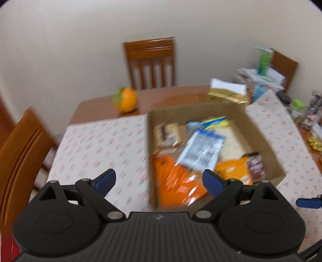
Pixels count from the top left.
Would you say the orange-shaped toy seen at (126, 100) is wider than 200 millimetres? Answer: No.
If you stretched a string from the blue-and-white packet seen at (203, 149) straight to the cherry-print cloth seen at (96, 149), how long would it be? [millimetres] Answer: About 270 millimetres.
